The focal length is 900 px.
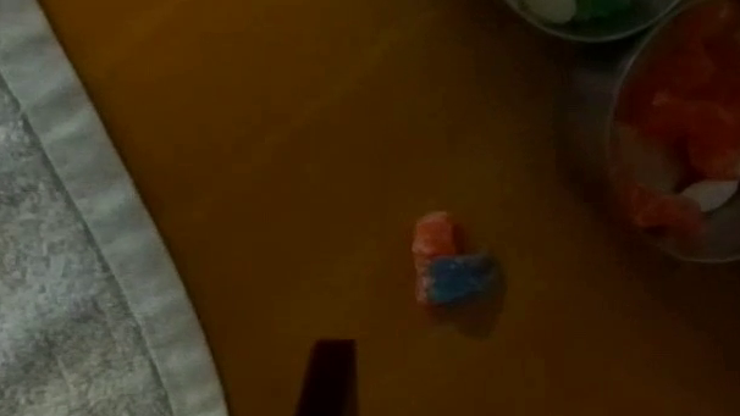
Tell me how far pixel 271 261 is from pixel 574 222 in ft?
0.29

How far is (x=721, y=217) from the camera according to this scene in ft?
0.85

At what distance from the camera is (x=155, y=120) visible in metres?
0.23

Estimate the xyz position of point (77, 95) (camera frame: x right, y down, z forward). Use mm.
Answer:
(-70, -27, 225)

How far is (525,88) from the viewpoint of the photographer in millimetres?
250

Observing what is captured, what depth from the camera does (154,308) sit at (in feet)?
0.79

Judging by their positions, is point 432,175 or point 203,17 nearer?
point 203,17

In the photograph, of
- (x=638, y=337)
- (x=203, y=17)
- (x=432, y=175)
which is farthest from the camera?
(x=638, y=337)

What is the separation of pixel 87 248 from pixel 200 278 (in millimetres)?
30

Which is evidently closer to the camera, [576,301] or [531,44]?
[531,44]

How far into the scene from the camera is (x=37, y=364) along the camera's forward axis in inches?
9.33

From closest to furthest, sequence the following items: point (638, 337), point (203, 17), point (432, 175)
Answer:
point (203, 17) < point (432, 175) < point (638, 337)

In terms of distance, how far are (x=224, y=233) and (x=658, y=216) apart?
0.12 m

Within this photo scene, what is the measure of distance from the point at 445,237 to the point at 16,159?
0.366ft

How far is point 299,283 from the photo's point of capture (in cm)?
25.0

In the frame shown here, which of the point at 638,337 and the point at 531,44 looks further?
the point at 638,337

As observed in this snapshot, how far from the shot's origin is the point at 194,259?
24.2 centimetres

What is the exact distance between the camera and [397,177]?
248 millimetres

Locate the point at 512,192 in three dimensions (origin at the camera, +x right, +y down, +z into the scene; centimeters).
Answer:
(4.1, -0.4, 25.7)

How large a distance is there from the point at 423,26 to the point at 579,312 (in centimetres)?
9.9

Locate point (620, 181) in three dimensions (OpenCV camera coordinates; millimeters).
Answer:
(71, -8, 250)

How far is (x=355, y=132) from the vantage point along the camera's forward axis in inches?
9.59

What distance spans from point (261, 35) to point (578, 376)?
140mm
